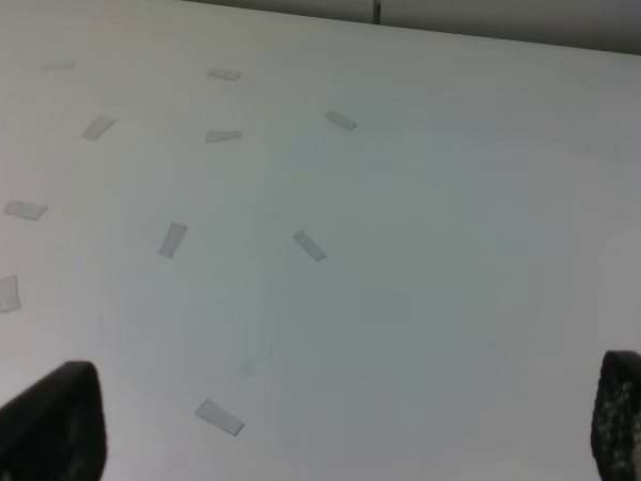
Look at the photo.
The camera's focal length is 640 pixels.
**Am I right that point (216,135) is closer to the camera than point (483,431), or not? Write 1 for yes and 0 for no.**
0

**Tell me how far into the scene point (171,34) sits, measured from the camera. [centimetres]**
The distance between the camera and point (171,34) comes out to 65 centimeters.

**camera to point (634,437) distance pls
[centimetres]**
Along the camera's viewing axis, point (634,437) is 11 centimeters out.

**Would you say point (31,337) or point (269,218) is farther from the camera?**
For point (31,337) versus point (269,218), the deeper object is point (269,218).

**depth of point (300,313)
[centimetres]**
Point (300,313) is at a depth of 41 centimeters.

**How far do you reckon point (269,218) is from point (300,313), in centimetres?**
A string stretched from point (269,218) to point (300,313) would measure 9 centimeters.

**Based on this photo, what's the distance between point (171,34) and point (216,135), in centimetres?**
Point (171,34) and point (216,135) are 18 centimeters apart.

